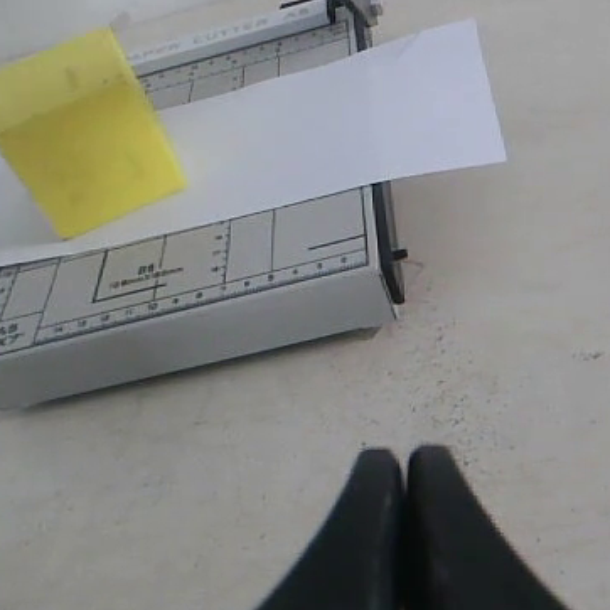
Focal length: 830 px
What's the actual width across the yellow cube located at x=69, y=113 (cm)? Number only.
6.2
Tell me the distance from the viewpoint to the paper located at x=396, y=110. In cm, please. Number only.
38.7
